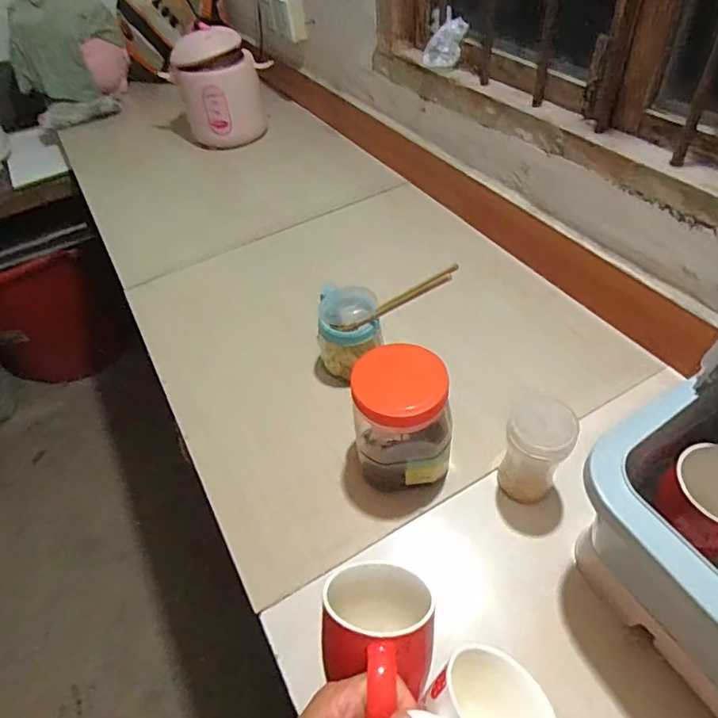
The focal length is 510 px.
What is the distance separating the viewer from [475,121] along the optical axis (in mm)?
830

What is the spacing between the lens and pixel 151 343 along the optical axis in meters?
0.77

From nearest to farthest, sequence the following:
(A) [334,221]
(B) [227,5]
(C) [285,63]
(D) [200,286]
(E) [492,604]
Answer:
(E) [492,604] < (D) [200,286] < (A) [334,221] < (C) [285,63] < (B) [227,5]

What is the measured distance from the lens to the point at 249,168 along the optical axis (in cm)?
131.3

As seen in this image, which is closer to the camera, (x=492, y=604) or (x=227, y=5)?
(x=492, y=604)

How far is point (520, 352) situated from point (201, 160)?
3.276 feet

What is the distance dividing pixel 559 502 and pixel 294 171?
1.18 meters

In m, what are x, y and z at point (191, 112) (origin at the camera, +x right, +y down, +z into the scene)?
(-0.396, -0.583, 1.211)

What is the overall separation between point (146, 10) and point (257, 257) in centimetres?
114.9

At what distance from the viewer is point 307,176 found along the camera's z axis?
145.9 cm

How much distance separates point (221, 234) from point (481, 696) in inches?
43.18

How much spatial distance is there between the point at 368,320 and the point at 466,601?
13.01 inches

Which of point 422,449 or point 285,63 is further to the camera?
point 285,63

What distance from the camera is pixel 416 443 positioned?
1.710ft

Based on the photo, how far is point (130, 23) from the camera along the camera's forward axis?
1.51 metres

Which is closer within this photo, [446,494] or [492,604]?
[492,604]

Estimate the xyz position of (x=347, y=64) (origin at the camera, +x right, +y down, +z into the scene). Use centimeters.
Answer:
(-2.5, -64.3, 112.1)

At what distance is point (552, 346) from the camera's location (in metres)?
0.69

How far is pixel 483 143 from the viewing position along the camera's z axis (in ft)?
2.76

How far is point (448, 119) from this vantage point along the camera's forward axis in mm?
900

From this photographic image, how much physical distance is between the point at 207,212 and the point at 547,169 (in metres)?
0.79

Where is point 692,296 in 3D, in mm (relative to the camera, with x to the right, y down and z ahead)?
(396, -74, 610)

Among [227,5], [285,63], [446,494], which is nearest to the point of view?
[446,494]
